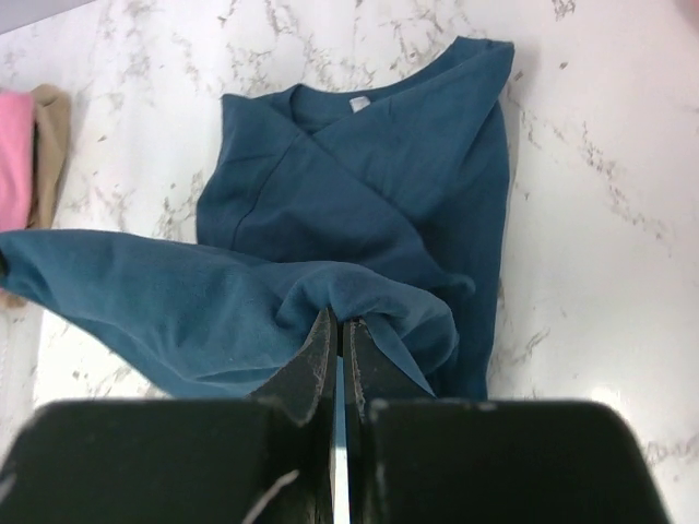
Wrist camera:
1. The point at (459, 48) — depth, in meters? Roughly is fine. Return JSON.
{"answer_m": 0.29}
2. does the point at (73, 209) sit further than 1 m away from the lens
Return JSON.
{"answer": false}
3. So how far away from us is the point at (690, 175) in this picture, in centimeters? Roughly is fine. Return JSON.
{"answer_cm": 24}
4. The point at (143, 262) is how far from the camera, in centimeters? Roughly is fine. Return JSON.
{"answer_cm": 18}
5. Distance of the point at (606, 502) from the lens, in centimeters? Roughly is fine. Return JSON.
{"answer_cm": 3}
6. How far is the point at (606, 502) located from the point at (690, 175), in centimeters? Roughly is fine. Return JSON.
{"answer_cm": 28}
